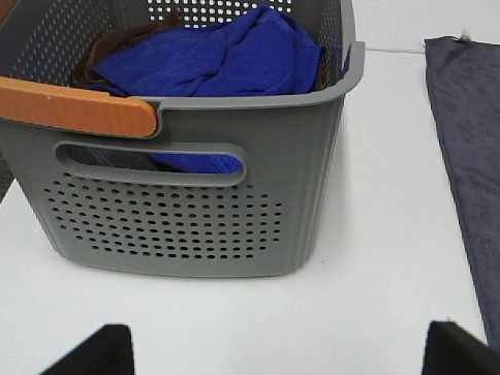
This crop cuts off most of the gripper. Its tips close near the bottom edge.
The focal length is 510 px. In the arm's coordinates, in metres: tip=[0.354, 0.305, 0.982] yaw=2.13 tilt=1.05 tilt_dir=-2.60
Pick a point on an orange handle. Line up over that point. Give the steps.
Orange handle: pixel (71, 108)
Spot straight below the gripper: below the picture
Offset right in the picture ≈ -0.113 m
Offset up in the picture ≈ 0.184 m
Picture right, in the arm's axes = (cos(yaw), sin(yaw)) = (cos(2.13), sin(2.13)) = (-0.531, 0.848)
Picture up, in the arm's axes = (-sin(yaw), cos(yaw)) = (-0.848, -0.531)
Move = offset right × picture right + offset up × picture up = -0.113 × (-0.531, 0.848) + 0.184 × (-0.848, -0.531) = (-0.096, -0.194) m
Target = tip + move = (0.354, 0.305) + (-0.096, -0.194) = (0.258, 0.111) m
Length of the move = √((-0.096)² + (-0.194)²) = 0.216 m
Lined up to begin with (within 0.02 m)? 0.216 ≥ 0.02, so no
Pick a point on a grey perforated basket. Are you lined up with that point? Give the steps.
Grey perforated basket: pixel (246, 222)
Spot straight below the gripper: below the picture
Offset right in the picture ≈ -0.013 m
Offset up in the picture ≈ 0.188 m
Picture right, in the arm's axes = (cos(yaw), sin(yaw)) = (cos(2.13), sin(2.13)) = (-0.531, 0.848)
Picture up, in the arm's axes = (-sin(yaw), cos(yaw)) = (-0.848, -0.531)
Move = offset right × picture right + offset up × picture up = -0.013 × (-0.531, 0.848) + 0.188 × (-0.848, -0.531) = (-0.153, -0.111) m
Target = tip + move = (0.354, 0.305) + (-0.153, -0.111) = (0.201, 0.194) m
Length of the move = √((-0.153)² + (-0.111)²) = 0.189 m
Lined up (within 0.02 m)? 0.189 ≥ 0.02, so no
